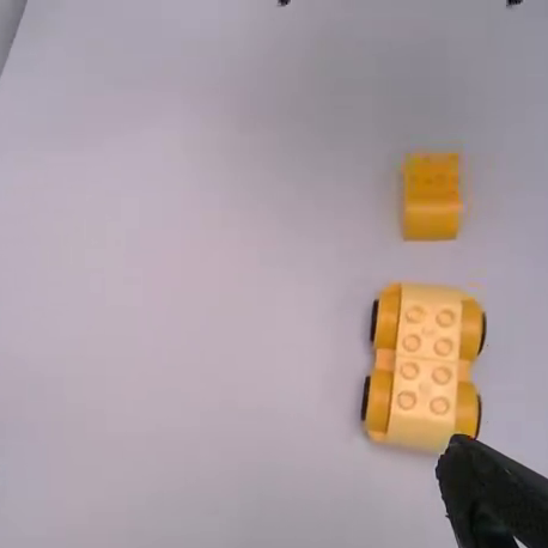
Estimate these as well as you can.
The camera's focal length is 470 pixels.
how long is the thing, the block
approximately 2.2 inches

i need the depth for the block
approximately 11.5 inches

